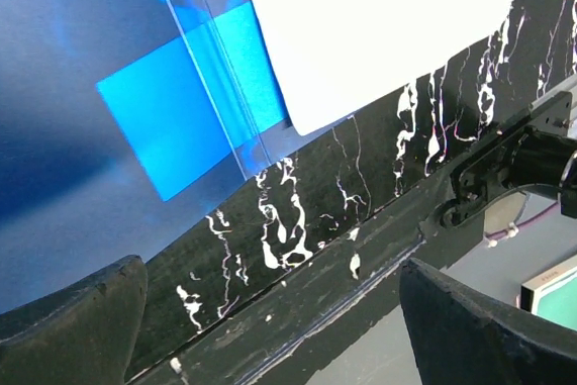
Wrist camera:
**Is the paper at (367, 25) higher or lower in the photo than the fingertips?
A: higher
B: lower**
A

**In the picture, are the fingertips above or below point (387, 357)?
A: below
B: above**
B

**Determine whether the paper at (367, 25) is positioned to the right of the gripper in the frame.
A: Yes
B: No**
A

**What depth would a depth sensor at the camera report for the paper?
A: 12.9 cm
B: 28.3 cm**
B

